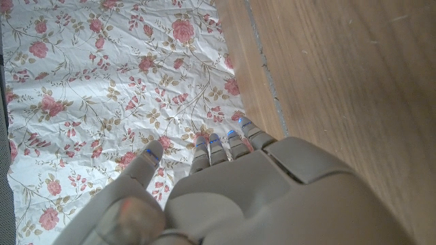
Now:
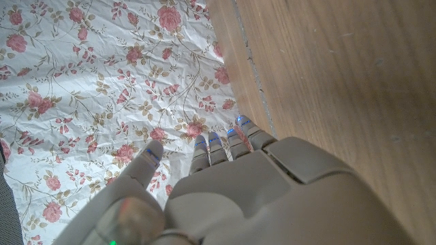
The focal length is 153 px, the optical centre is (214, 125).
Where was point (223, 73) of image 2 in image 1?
[233, 85]
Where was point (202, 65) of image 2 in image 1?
[212, 76]
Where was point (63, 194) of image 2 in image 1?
[62, 200]
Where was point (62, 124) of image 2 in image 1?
[70, 127]
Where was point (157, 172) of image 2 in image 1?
[160, 182]
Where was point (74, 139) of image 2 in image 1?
[80, 143]
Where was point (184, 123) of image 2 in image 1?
[192, 133]
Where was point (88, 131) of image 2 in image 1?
[95, 136]
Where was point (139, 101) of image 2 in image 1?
[147, 109]
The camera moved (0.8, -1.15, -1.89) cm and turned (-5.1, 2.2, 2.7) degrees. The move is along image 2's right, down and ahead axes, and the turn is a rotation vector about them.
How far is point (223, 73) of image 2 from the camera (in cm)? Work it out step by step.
Match in image 1: (233, 85)
Lens distortion: small
With the camera's turn undone = (233, 85) rotated by (5.1, -2.2, -2.7) degrees = (225, 70)
Parallax in y = 70 - 73 = -3 px, too small to triangulate
Depth by eye ≈ 55.0 cm
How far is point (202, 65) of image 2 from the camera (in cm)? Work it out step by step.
Match in image 1: (212, 76)
Lens distortion: small, but non-square pixels can throw off triangulation
Depth by eye ≈ 54.5 cm
